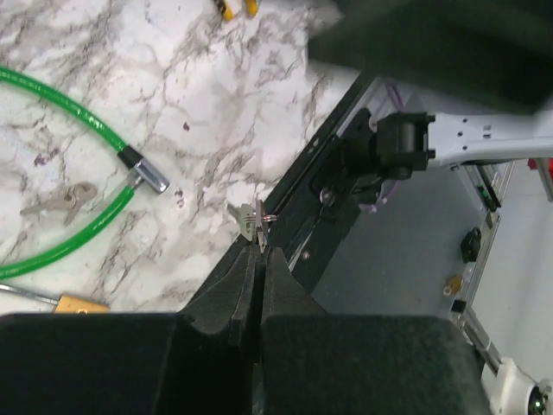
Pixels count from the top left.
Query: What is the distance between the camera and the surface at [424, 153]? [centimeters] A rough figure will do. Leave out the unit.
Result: 43
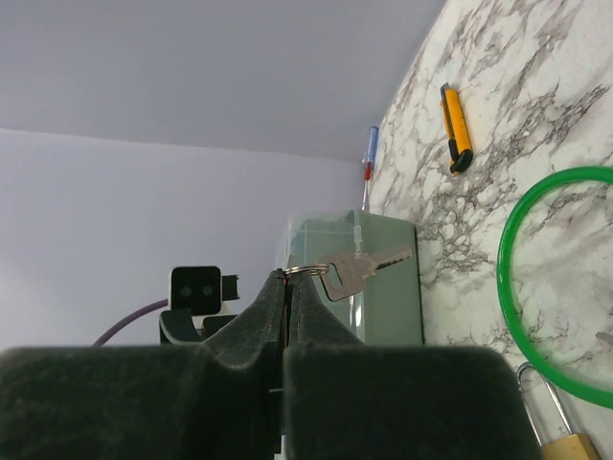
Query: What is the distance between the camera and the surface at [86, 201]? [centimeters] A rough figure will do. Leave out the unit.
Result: 81
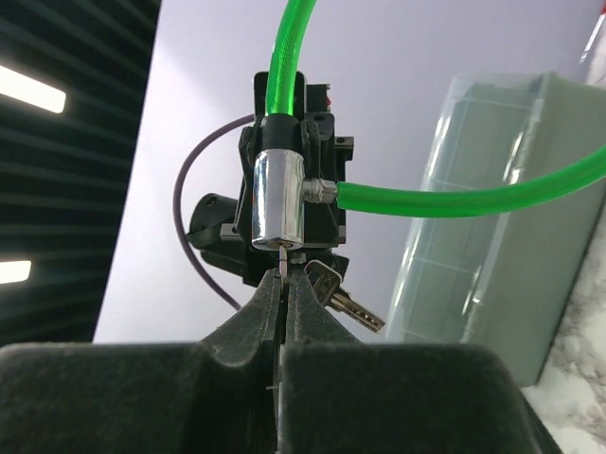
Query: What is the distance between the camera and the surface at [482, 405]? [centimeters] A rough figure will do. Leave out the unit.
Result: 3
